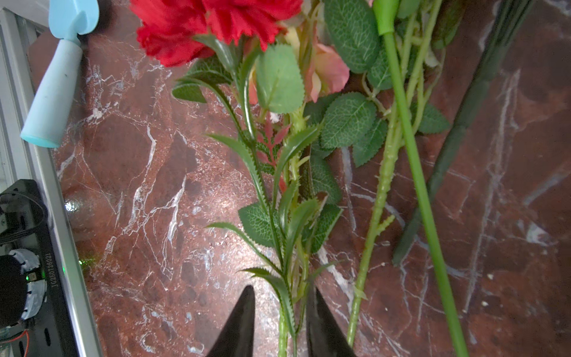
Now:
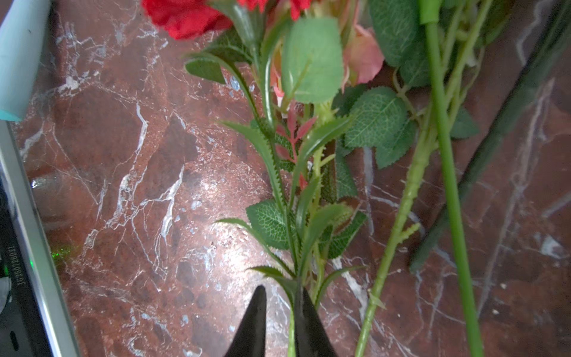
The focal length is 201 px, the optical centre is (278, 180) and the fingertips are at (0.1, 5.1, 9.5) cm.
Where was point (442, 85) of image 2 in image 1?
[402, 86]
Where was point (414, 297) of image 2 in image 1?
[400, 290]
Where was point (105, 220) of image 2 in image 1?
[122, 227]
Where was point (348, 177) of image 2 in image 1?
[329, 177]
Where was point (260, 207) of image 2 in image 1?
[251, 209]
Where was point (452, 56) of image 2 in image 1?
[411, 60]
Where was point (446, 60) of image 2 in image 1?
[405, 64]
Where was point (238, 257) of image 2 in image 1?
[234, 256]
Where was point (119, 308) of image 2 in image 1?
[133, 306]
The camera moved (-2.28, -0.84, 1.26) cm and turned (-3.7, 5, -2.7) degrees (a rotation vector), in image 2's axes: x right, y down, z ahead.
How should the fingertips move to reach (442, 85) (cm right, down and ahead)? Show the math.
Match in image 1: (402, 86)
Lens distortion: small
With the camera's turn undone = (402, 86) rotated by (3.7, -5, 2.7) degrees = (387, 80)
Disparity in x = 387 - 442 = -55 px
Pixels from centre = 387 - 278 = 109 px
Depth = (focal length · move right - pixels from centre · move ahead) / disparity = (201 · (-2.28) - 109 · 1.26) / (-55) = (-458.28 - 137.34) / (-55) = -595.62 / (-55) = 10.8 cm
Right of the camera ≈ 8.8 cm
Down from the camera ≈ -4.8 cm
From the fingertips = (right, down, depth) - fingertips = (8.8, -4.8, 10.8) - (0.1, 5.1, 9.5) = (8.7, -9.9, 1.3) cm
Between the fingers? no
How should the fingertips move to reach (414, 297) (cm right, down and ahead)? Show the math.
Match in image 1: (400, 290)
Lens distortion: small
With the camera's turn undone = (400, 290) rotated by (3.7, -5, 2.7) degrees = (369, 274)
Disparity in x = 369 - 414 = -45 px
Pixels from centre = 369 - 278 = 91 px
Depth = (focal length · move right - pixels from centre · move ahead) / disparity = (201 · (-2.28) - 91 · 1.26) / (-45) = (-458.28 - 114.66) / (-45) = -572.94 / (-45) = 12.7 cm
Right of the camera ≈ 8.6 cm
Down from the camera ≈ 6.9 cm
From the fingertips = (right, down, depth) - fingertips = (8.6, 6.9, 12.7) - (0.1, 5.1, 9.5) = (8.5, 1.8, 3.2) cm
Between the fingers? no
